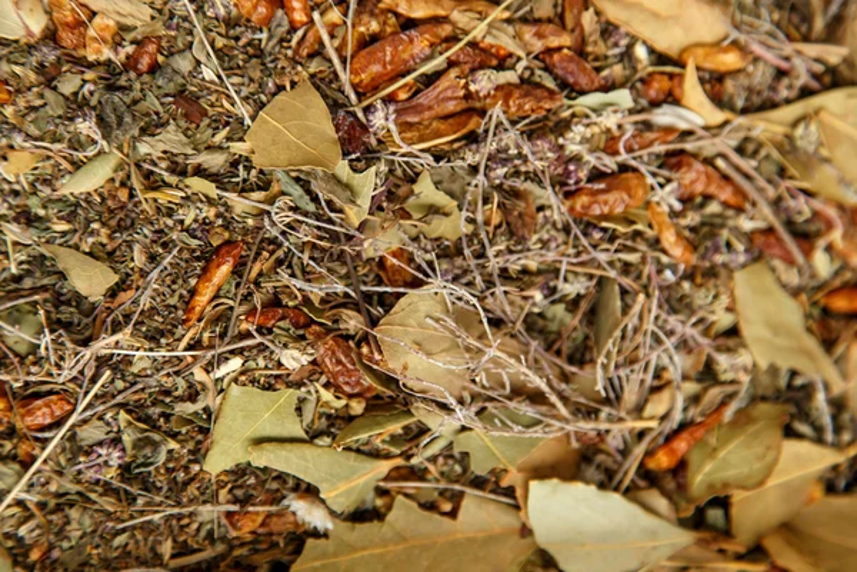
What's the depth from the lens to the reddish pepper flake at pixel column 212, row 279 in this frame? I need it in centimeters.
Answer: I'd estimate 14.5 centimetres.
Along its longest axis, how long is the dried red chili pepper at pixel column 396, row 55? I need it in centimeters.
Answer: About 2.4 centimetres.
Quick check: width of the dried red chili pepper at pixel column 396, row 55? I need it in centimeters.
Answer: 0.8 centimetres
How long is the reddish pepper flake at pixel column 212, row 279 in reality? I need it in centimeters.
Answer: Approximately 2.0 centimetres.
